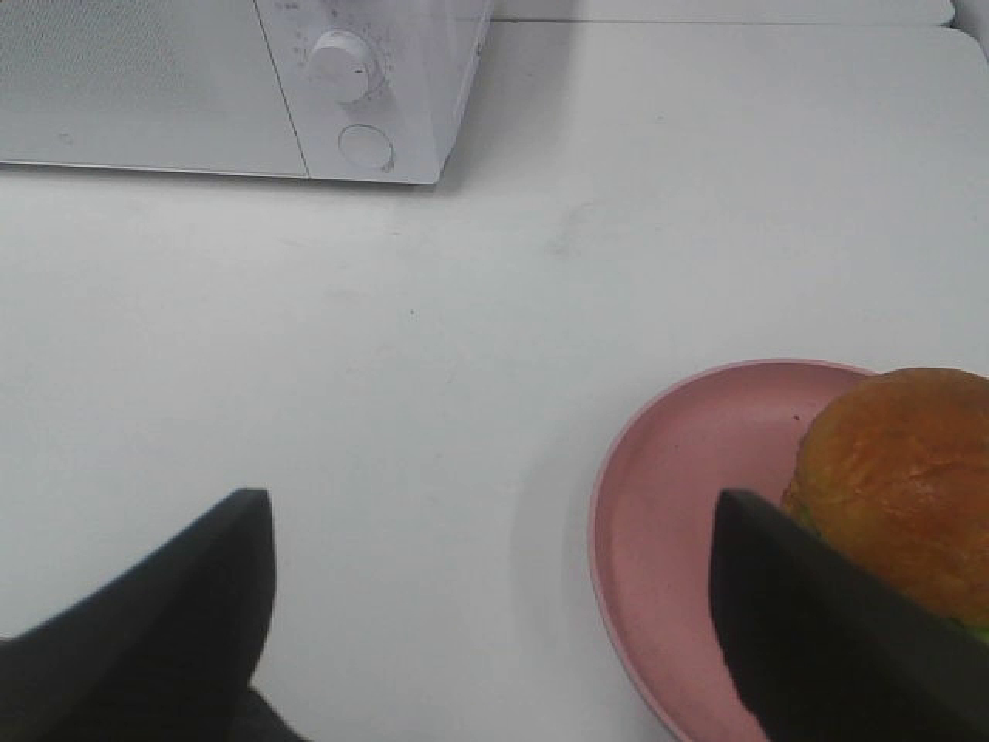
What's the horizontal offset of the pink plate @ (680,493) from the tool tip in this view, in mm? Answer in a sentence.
Relative to the jaws, the side-to-side position of the pink plate @ (680,493) is 93 mm to the right.
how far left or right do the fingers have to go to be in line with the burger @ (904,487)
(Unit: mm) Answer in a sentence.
The lateral offset of the burger @ (904,487) from the gripper fingertips is 149 mm to the right.
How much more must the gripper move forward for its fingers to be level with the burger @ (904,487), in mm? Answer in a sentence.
Only counting the approach direction, the burger @ (904,487) is forward of the fingertip plane by 136 mm.
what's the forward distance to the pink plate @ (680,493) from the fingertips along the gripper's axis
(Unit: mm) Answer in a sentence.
The forward offset of the pink plate @ (680,493) from the gripper's fingertips along the gripper's axis is 216 mm.
